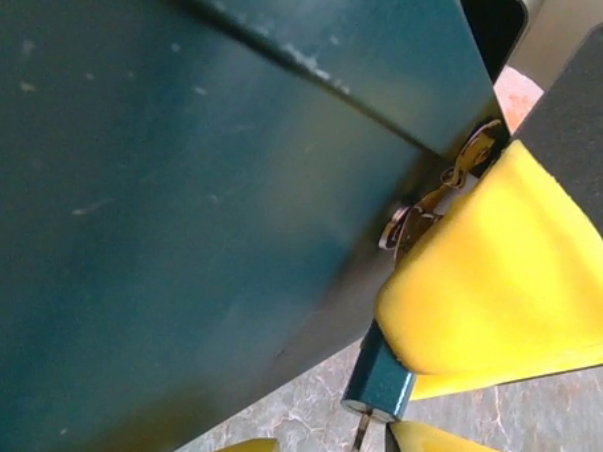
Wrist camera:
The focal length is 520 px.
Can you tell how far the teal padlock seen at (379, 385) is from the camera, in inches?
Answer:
Approx. 3.6 inches
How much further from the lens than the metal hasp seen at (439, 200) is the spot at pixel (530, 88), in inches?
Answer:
Approx. 21.2 inches
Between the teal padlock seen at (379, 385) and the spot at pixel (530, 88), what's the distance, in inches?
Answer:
Approx. 25.3 inches
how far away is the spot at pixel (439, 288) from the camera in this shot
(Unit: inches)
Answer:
Approx. 3.5 inches
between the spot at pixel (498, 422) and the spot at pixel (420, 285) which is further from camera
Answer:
The spot at pixel (498, 422)
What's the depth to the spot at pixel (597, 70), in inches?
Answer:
Approx. 3.8 inches
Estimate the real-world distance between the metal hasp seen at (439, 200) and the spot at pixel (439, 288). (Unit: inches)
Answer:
Approx. 0.8 inches
